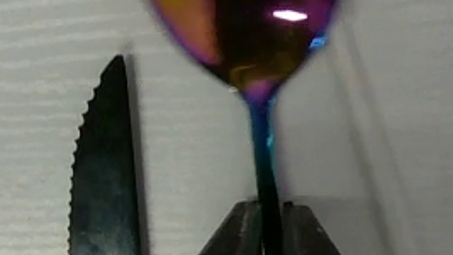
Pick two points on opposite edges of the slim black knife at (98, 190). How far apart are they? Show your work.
Actual span: about 1.5 cm
Endpoints: (72, 190), (139, 190)
Span in pixels = 139 - 72 = 67 px
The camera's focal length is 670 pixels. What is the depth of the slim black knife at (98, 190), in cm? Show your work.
Distance = focal length * actual span / span in pixels = 670 * 1.5 / 67 = 15.0 cm
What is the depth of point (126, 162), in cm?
14.5
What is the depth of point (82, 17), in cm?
14.0
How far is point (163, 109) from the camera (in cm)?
14.4
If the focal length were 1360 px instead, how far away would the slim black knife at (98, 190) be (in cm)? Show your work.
Distance = focal length * actual span / span in pixels = 1360 * 1.5 / 67 = 30.4 cm
